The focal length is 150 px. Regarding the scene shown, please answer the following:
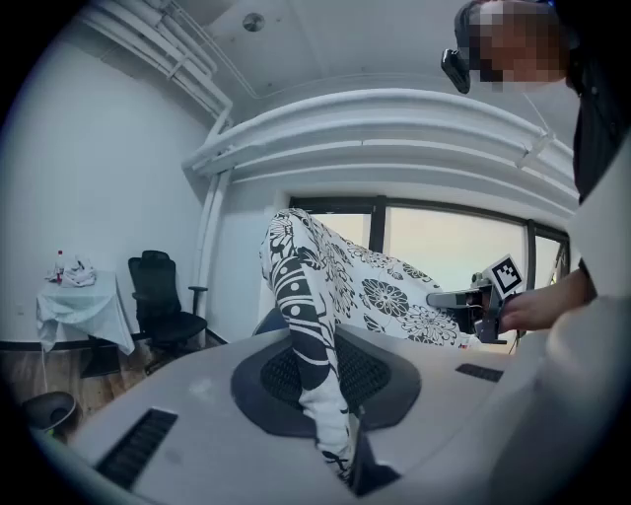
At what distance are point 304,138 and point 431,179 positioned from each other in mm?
962

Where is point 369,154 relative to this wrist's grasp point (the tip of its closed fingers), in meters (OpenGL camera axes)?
(0.345, 0.720, -0.761)

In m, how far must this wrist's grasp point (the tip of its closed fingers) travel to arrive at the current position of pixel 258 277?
1.22

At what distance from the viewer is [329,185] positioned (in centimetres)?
112.3

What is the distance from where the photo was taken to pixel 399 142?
77.3cm

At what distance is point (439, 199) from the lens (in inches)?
40.55

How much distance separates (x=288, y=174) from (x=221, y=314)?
1502 mm

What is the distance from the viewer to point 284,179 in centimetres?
119.7

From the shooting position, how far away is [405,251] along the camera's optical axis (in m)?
1.10

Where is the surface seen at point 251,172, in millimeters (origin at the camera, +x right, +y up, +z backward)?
(-652, 807, -1314)

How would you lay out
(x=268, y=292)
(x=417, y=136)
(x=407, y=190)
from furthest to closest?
(x=268, y=292)
(x=407, y=190)
(x=417, y=136)

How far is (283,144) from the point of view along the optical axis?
934 millimetres

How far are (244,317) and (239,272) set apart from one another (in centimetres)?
41.9

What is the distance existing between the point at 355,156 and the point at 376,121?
28.0 cm

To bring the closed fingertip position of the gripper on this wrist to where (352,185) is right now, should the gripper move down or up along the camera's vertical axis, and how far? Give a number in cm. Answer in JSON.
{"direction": "up", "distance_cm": 57.5}

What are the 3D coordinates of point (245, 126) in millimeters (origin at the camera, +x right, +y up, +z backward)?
(-525, 918, -828)

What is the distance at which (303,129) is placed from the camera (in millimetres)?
807

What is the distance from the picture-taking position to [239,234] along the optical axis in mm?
1291

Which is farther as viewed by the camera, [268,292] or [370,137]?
[268,292]

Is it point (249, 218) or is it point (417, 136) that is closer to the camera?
point (417, 136)

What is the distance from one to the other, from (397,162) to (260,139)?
0.95 m

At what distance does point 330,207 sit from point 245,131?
89.4cm

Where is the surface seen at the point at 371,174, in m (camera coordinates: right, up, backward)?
(0.412, 0.599, -1.020)

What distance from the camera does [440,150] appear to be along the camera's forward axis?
74.7 cm

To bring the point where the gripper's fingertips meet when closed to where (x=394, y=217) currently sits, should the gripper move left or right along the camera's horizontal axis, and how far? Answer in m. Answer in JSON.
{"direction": "right", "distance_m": 0.613}

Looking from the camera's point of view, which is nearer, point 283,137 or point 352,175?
point 283,137

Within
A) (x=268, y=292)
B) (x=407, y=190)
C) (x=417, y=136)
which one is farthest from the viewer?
(x=268, y=292)
